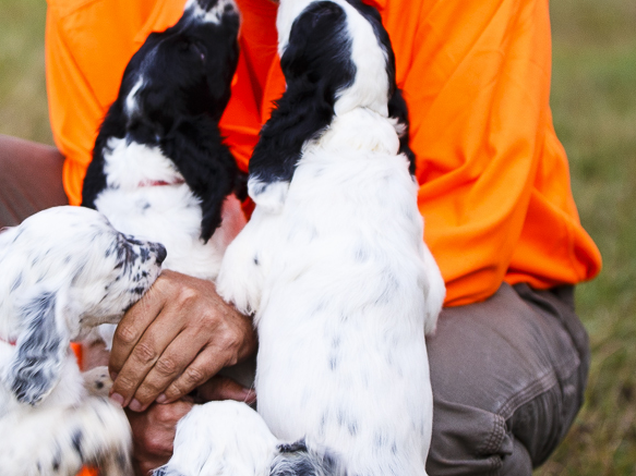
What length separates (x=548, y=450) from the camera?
237cm

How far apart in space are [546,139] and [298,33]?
0.56m

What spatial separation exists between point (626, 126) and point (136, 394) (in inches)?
166

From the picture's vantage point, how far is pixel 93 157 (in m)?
2.45

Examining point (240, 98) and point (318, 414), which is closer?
point (318, 414)

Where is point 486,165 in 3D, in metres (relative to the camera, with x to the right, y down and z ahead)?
(0.32, -0.14, 2.24)

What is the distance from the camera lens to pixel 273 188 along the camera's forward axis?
228cm

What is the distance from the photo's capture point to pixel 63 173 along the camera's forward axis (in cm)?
259

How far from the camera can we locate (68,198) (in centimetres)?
260

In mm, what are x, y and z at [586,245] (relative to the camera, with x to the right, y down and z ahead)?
(572, 13, 2497)

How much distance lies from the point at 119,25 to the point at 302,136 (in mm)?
531

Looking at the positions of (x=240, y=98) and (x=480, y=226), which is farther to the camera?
(x=240, y=98)

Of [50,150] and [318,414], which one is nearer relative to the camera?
[318,414]

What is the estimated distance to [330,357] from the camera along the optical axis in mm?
2053

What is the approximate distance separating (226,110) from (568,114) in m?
3.89

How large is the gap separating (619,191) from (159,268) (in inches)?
123

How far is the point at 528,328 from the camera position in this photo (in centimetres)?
229

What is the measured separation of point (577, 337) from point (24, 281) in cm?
116

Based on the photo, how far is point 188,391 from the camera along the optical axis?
7.25 ft

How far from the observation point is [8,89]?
5665 millimetres

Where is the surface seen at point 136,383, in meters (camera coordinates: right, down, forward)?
(-0.35, 0.28, 2.19)
